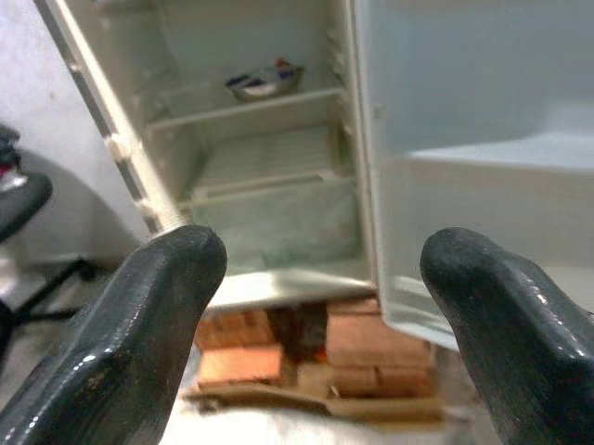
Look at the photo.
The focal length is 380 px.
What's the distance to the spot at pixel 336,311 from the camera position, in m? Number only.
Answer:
0.844
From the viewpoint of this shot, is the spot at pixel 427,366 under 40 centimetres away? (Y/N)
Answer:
N.
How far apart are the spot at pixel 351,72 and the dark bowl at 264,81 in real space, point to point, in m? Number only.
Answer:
0.242
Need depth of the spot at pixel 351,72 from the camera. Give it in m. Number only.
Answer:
0.512
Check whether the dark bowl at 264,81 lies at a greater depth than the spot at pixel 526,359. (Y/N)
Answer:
Y.
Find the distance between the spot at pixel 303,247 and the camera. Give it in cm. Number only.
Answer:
87.8
